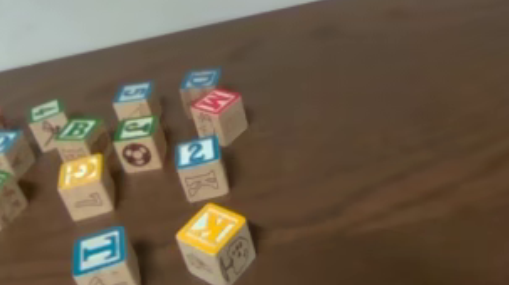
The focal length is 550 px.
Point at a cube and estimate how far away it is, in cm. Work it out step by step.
Position in the image: (217, 248)
Endpoints: (191, 272), (244, 219)
Span in pixels = sqrt((244 - 191)^2 + (272 - 219)^2) = 75 px
Actual span ≈ 4.3 cm
Distance from the camera = focal length * actual span / span in pixels = 550 * 4.3 / 75 = 31.5 cm
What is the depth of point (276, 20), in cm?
59.2
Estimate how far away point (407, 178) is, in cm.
34.6
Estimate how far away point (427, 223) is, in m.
0.312
